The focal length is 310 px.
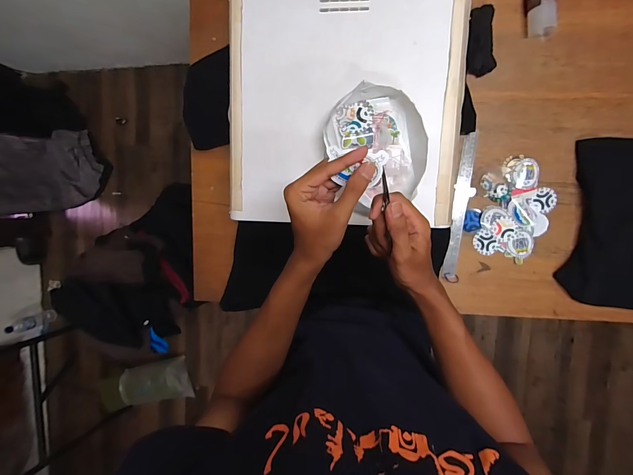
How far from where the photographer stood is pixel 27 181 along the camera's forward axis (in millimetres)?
1463

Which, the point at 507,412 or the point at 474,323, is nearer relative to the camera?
the point at 507,412

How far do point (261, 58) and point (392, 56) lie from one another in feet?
0.739

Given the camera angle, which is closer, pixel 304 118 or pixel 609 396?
pixel 304 118

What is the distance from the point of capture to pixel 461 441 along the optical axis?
0.305 m

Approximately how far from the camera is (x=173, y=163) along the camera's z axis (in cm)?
169.4

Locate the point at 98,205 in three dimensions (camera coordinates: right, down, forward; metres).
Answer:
(-1.173, -0.172, 1.661)

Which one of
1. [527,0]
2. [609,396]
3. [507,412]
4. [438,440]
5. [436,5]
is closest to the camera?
[438,440]

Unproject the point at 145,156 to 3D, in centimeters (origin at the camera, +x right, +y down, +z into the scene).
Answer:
(-90.7, -43.1, 164.1)

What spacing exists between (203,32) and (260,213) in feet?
1.568

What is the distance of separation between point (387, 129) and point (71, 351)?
1908 mm

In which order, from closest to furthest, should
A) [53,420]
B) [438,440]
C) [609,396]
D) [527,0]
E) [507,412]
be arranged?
[438,440]
[507,412]
[527,0]
[609,396]
[53,420]

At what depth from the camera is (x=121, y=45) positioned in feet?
4.989

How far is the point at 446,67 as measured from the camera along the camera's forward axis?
0.507 metres

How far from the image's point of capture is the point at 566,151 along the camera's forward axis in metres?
0.649

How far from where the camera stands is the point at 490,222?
0.677 metres

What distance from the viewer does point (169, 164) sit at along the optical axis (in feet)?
5.538

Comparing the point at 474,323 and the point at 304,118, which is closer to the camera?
the point at 304,118

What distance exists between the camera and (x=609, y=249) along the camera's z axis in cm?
81.5

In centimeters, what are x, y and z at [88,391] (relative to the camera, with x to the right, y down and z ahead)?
(-118.7, 80.1, 160.8)

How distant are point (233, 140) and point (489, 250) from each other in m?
0.591

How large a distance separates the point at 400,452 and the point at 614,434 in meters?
1.905

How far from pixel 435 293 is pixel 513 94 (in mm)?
538
